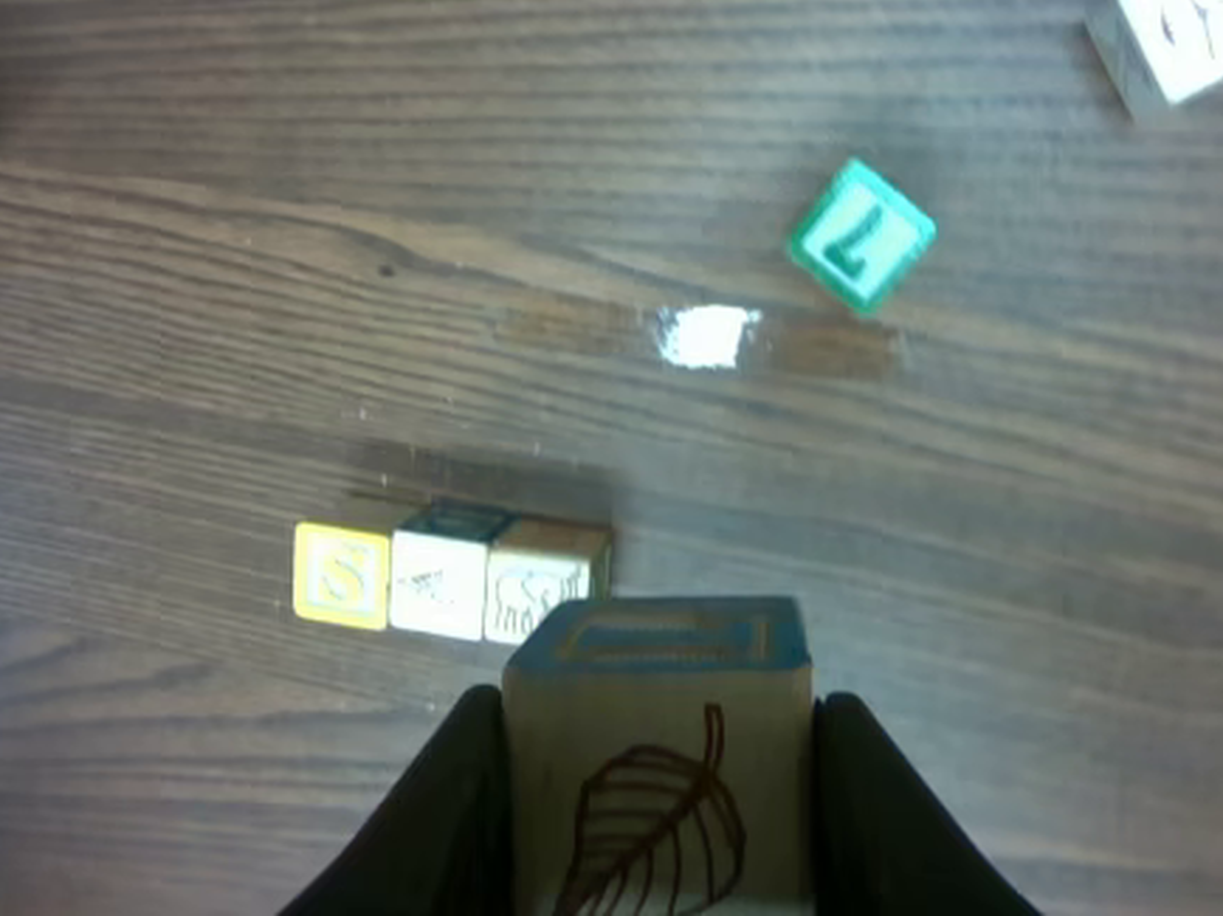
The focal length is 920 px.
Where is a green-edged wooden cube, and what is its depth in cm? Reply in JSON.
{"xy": [860, 238], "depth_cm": 23.6}
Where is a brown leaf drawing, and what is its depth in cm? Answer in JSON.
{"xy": [655, 801], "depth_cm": 8.2}
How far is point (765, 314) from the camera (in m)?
0.27
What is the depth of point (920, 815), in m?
0.07
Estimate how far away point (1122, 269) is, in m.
0.26
